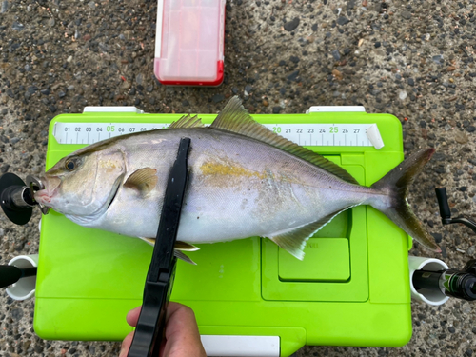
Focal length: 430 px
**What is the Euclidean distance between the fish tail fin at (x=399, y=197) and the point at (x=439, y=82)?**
Approximately 18.0 cm.

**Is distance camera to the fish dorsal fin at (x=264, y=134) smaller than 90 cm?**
Yes.

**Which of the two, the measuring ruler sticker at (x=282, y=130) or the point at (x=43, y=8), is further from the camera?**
The point at (x=43, y=8).

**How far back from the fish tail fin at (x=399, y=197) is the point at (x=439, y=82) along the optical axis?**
Approximately 10.4 cm.

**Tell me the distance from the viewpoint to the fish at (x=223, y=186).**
Approximately 33.9 cm.

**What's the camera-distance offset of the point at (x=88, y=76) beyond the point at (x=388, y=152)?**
Approximately 8.8 cm.

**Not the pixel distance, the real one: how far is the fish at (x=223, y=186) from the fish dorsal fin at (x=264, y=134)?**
Approximately 6.1 cm.

